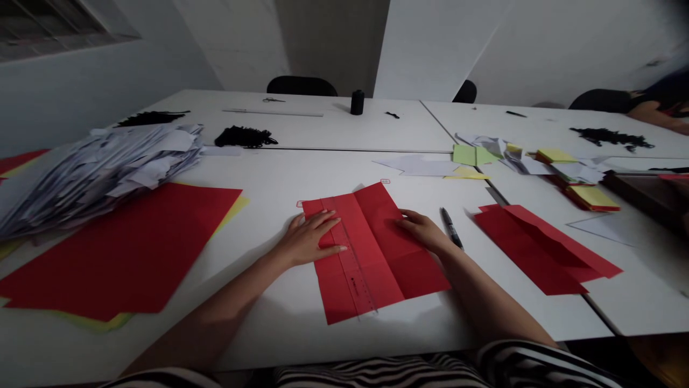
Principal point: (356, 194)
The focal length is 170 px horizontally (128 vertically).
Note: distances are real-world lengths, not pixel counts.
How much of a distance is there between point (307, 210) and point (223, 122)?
0.580m

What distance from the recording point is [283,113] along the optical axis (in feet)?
2.332

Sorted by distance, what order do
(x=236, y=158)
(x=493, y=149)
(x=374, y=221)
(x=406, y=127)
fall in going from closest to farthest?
(x=374, y=221), (x=236, y=158), (x=493, y=149), (x=406, y=127)

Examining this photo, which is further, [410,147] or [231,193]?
[410,147]

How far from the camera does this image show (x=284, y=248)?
294 millimetres

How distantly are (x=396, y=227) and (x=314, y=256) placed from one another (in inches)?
7.03

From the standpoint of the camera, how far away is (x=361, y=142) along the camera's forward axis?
23.55 inches

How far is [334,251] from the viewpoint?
1.054ft

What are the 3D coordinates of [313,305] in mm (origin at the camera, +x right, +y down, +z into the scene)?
(-68, 236, 271)

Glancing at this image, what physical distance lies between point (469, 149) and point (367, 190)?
47.4cm

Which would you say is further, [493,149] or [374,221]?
[493,149]

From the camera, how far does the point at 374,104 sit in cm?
85.1

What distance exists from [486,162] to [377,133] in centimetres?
40.4

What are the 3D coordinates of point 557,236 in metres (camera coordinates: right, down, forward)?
(0.445, 0.124, 0.373)

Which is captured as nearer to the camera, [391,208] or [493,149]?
[391,208]

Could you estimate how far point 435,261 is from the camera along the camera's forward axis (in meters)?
0.301

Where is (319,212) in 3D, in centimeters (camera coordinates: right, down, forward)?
(-8.4, 5.7, 39.6)

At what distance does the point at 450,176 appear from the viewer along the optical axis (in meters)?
0.519

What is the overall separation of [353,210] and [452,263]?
23.1 cm

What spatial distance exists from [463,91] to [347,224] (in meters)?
1.480

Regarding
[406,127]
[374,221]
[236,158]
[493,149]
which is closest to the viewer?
[374,221]

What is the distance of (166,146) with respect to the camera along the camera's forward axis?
0.366 meters

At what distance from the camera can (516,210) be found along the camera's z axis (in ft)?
1.416
